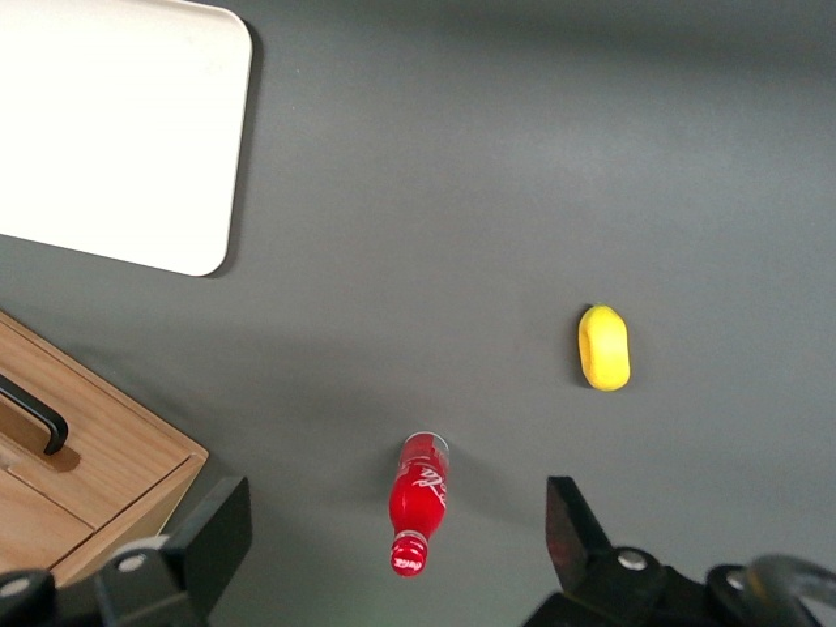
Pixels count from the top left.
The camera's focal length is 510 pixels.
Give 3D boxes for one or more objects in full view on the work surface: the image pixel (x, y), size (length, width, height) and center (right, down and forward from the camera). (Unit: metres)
1. red bottle: [417, 500]; [0.050, 0.039, 0.186]; [0.003, 0.162, 0.468] m
2. yellow mouse: [602, 333]; [0.081, 0.042, 0.051]; [0.181, 0.031, 0.500] m

